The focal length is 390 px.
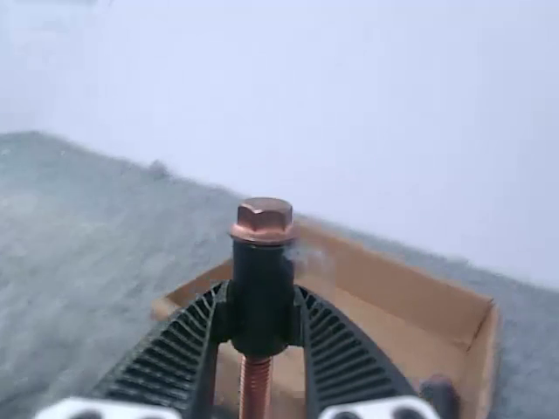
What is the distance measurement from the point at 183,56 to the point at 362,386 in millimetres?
491

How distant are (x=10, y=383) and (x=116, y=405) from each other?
179 millimetres

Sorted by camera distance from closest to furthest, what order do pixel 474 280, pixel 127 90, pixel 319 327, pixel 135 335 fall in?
1. pixel 319 327
2. pixel 135 335
3. pixel 474 280
4. pixel 127 90

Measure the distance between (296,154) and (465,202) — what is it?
19.2 cm

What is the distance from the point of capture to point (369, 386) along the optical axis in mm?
81

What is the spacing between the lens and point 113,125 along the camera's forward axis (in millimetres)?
569

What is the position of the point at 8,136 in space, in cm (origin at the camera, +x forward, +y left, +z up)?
(61.2, 43.5, 11.4)

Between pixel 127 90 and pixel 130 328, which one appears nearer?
pixel 130 328

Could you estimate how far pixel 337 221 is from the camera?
46.6 centimetres

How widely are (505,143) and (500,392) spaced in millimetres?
233

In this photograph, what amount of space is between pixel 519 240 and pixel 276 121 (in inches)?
11.31

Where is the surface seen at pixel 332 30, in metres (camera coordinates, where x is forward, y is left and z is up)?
(0.410, -0.046, 0.186)

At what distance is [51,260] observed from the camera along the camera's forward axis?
0.311 meters

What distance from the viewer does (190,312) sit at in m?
0.105

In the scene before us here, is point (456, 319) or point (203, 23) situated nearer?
point (456, 319)

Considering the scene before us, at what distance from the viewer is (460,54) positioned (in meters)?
0.370

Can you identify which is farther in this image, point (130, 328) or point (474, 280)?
point (474, 280)

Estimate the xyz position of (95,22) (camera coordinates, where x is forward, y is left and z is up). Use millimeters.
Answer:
(533, 260, 254)

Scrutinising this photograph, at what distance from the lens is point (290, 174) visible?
1.557 ft

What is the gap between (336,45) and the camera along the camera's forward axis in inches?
16.21

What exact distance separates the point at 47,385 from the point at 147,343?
158mm

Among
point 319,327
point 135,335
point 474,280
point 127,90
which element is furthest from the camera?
point 127,90

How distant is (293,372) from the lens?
0.232 m
